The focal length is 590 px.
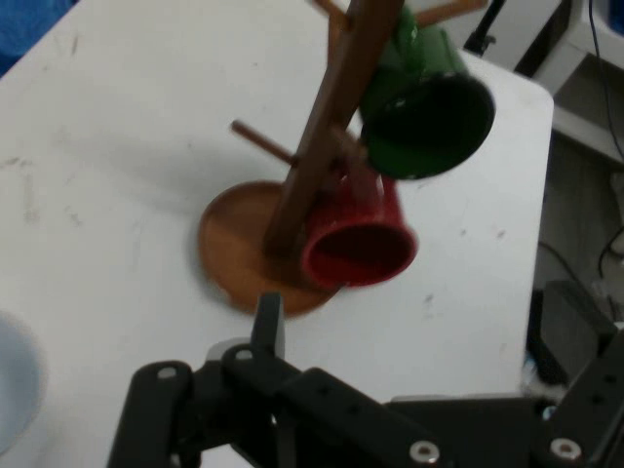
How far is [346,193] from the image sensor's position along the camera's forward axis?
0.444 metres

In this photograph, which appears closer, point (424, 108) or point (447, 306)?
point (424, 108)

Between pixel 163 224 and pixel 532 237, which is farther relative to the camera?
pixel 532 237

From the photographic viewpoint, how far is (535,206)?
683 millimetres

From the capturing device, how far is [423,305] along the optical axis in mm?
567

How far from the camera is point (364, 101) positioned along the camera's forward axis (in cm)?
37.9

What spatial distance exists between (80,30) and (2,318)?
1.260ft

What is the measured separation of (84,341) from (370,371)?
23.7 centimetres

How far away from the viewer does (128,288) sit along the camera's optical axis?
1.626 ft

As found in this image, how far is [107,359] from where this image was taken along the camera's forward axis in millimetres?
462

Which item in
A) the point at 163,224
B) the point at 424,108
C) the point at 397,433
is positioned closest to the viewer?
the point at 397,433

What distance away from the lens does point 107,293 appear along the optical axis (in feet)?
1.602

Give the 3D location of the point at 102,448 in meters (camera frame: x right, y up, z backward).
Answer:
(-0.150, -0.155, -0.427)

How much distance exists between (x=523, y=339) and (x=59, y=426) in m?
0.415

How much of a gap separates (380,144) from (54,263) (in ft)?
0.953

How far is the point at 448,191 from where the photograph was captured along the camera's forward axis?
0.659 metres

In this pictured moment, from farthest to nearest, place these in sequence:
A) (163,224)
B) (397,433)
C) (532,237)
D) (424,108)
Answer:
(532,237)
(163,224)
(424,108)
(397,433)

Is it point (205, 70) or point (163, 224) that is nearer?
point (163, 224)

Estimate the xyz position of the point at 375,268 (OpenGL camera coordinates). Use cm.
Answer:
(5.5, -3.1, -51.0)

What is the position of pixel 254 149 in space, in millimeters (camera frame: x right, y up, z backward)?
(-60, 88, -616)

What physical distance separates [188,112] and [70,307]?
244mm

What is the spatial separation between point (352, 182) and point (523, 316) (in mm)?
266

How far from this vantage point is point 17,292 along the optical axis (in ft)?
1.539
